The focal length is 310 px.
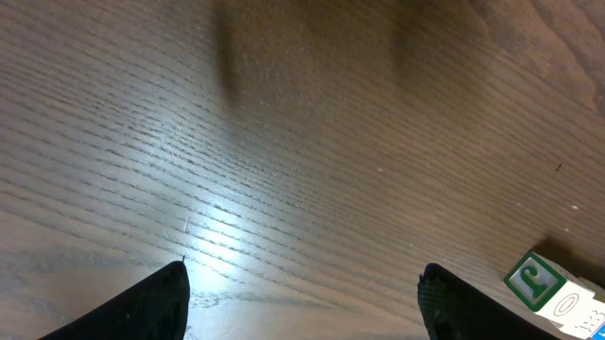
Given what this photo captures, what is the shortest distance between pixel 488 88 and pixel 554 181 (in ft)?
0.280

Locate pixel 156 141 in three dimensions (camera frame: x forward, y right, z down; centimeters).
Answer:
(14.5, -7.1, -1.4)

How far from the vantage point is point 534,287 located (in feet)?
0.646

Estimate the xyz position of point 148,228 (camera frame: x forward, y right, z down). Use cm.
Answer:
(16.2, -8.3, 3.0)

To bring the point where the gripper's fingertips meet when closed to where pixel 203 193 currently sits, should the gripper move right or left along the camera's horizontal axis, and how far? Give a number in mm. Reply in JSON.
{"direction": "left", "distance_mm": 52}

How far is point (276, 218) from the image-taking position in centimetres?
17.1

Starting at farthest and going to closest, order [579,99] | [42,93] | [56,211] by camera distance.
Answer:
[579,99] → [56,211] → [42,93]

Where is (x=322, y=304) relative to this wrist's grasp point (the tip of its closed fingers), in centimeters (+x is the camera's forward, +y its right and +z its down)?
(10.6, 1.3, 5.4)

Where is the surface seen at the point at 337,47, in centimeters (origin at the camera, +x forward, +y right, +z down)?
(14.2, 1.5, -5.7)

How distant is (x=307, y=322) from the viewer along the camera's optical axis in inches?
8.10

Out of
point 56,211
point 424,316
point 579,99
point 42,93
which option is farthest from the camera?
point 579,99

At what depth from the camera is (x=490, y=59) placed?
15.5cm

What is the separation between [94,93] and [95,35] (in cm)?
2.4

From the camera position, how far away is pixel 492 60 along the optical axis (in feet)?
0.509

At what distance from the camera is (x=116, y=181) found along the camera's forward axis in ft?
0.491

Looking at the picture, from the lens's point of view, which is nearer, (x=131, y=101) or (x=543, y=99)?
(x=131, y=101)

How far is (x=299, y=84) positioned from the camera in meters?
0.145

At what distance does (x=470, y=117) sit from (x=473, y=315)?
0.418 ft

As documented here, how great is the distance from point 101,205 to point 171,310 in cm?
9.7

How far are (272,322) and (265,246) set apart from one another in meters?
0.060

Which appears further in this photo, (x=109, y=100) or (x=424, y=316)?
(x=109, y=100)

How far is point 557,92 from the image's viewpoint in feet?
0.551

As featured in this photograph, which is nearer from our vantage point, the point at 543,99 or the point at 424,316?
the point at 424,316

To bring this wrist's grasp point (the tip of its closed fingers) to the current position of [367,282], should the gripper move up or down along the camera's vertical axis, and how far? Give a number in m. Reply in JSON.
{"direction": "down", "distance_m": 0.039}

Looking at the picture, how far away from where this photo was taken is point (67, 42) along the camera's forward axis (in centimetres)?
12.4

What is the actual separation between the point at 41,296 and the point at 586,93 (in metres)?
0.324

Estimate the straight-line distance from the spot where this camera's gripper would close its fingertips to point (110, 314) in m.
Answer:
0.051
